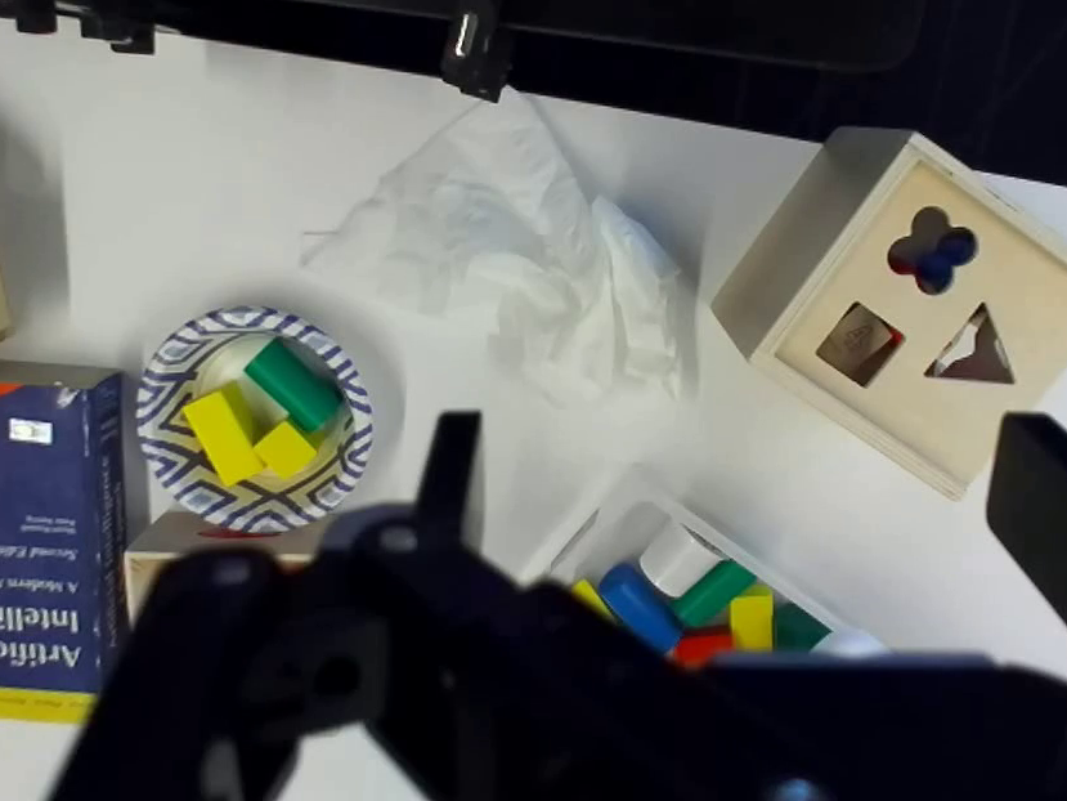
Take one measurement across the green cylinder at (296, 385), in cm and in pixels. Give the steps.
Actual size ≈ 6.5 cm
Endpoints: (260, 349), (333, 422)
Apparent size = √((333 - 260)² + (422 - 349)²) = 103 px
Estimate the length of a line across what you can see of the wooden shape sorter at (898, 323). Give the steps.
Actual size ≈ 13.7 cm
Endpoints: (830, 417), (995, 193)
Apparent size = √((995 - 830)² + (417 - 193)²) = 278 px
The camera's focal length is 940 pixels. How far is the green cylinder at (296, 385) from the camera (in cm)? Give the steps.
Depth = focal length × actual size / apparent size = 940 × 6.5 / 103 = 59.3 cm
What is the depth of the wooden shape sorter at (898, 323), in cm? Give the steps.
Depth = focal length × actual size / apparent size = 940 × 13.7 / 278 = 46.3 cm
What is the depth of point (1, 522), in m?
0.593
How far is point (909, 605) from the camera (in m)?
0.670
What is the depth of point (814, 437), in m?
0.641
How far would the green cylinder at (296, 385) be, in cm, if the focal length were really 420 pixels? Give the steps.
Depth = focal length × actual size / apparent size = 420 × 6.5 / 103 = 26.5 cm
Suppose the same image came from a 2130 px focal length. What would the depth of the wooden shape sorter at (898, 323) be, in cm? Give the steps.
Depth = focal length × actual size / apparent size = 2130 × 13.7 / 278 = 105.0 cm
